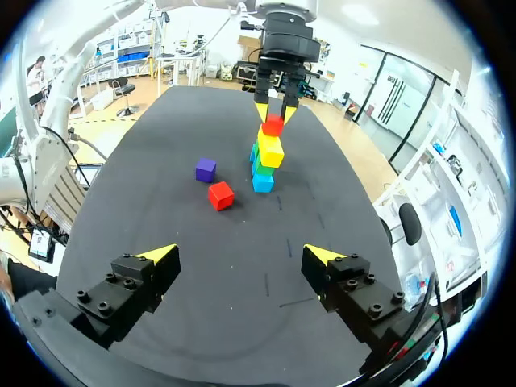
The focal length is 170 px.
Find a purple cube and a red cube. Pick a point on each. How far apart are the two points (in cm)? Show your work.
Purple cube: pixel (205, 169), depth ≈ 28.8 cm
Red cube: pixel (221, 195), depth ≈ 26.1 cm
Offset across the image ≈ 5.4 cm
Depth offset = 28.8 - 26.1 = 2.7 cm
Total distance = √(offset across the image² + depth offset²) = √(5.4² + 2.7²) = 6.0 cm
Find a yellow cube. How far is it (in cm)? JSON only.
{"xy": [269, 145], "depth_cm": 27.3}
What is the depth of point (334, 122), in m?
3.034
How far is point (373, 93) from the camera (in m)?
3.052
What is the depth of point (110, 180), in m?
0.260
